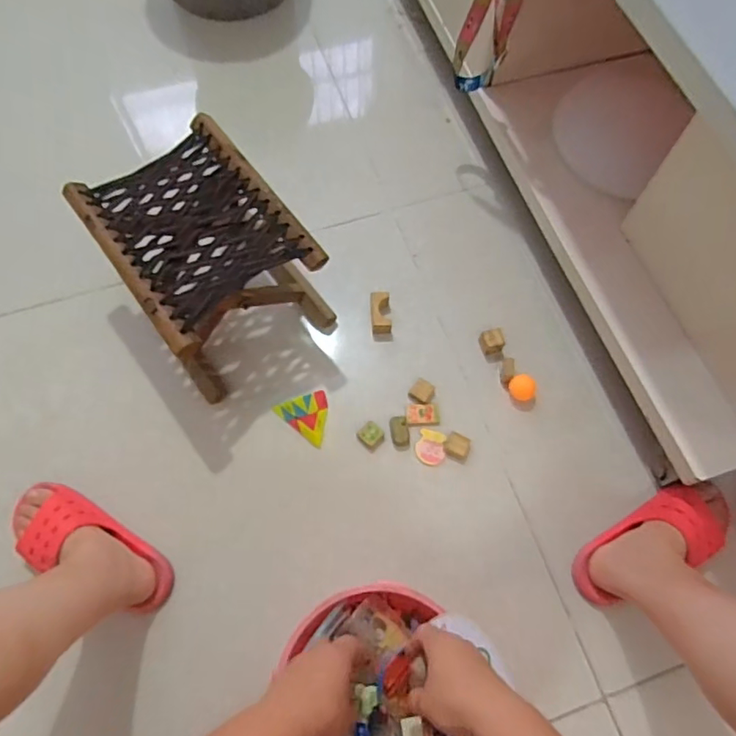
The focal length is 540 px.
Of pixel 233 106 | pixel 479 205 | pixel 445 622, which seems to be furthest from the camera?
pixel 233 106

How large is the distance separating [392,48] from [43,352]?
931 millimetres

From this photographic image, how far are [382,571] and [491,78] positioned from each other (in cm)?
84.5

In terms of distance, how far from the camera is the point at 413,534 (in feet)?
2.557

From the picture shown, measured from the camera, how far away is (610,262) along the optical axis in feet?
2.786

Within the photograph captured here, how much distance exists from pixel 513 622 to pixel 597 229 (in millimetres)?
607

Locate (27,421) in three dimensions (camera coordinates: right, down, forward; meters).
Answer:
(-0.507, 0.080, 0.812)

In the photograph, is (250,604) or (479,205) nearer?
(250,604)

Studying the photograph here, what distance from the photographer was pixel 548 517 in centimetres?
78.0

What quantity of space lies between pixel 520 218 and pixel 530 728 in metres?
0.827

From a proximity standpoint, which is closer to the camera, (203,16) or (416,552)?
(416,552)

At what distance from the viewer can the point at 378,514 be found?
0.788 meters

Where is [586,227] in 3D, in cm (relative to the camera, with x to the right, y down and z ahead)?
(35.1, -22.5, 87.3)

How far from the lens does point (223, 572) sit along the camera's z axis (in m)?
0.752

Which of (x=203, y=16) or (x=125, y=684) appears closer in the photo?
(x=125, y=684)

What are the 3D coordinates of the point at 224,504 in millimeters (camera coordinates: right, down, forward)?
(-207, 197, 783)

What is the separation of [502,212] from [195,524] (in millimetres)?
746

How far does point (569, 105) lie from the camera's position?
921 millimetres

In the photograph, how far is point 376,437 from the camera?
2.682 ft

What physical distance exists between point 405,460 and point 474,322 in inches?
10.54

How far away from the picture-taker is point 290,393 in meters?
0.853

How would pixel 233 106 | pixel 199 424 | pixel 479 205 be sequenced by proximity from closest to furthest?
pixel 199 424 → pixel 479 205 → pixel 233 106

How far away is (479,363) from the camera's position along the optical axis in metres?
0.884
